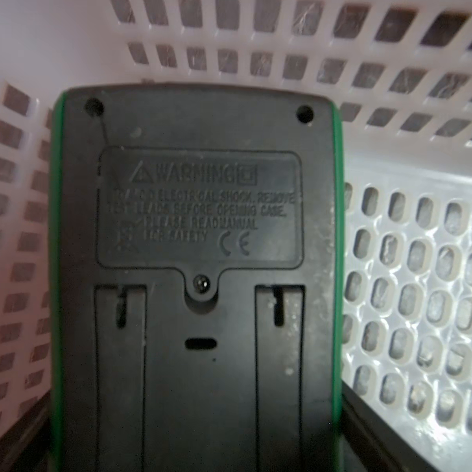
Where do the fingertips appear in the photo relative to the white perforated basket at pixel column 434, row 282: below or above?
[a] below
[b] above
[a] below

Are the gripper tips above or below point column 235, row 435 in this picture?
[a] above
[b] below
[a] above

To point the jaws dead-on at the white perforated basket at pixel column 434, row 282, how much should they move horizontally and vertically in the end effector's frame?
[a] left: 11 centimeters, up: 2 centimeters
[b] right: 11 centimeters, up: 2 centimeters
[b] right: 11 centimeters, up: 2 centimeters

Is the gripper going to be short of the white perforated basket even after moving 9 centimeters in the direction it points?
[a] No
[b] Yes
[a] No

